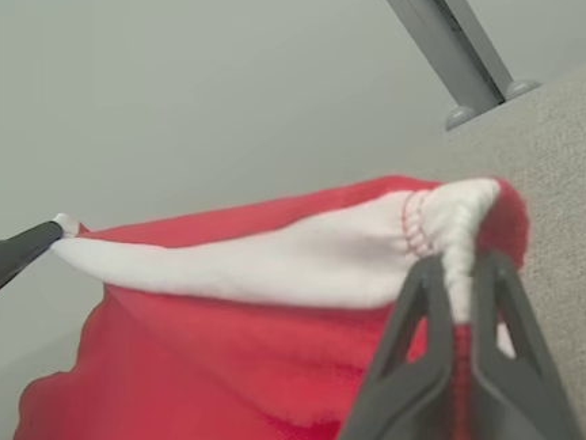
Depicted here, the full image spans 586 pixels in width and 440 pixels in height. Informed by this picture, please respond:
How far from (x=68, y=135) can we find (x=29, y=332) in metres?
0.380

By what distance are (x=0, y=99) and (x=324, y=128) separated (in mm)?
377

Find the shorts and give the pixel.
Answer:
(219, 402)

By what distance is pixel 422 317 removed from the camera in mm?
92

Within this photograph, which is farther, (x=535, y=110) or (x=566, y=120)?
(x=535, y=110)

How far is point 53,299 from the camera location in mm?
1034

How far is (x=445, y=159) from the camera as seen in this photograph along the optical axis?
33.5 centimetres

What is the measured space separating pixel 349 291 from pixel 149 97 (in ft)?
2.310

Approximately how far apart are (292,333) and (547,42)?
0.568 m

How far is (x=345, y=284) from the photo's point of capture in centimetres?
13.3

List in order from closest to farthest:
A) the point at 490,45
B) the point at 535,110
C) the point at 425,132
the point at 535,110
the point at 490,45
the point at 425,132

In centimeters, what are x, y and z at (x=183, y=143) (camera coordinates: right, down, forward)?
(-12.3, -8.9, 82.6)

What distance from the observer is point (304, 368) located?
154 mm

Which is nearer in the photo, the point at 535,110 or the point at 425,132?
the point at 535,110

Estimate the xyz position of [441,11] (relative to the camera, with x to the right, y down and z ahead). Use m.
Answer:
(0.146, -0.210, 0.656)

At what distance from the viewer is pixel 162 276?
17.9cm

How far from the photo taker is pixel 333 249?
134 millimetres

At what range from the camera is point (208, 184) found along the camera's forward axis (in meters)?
0.853
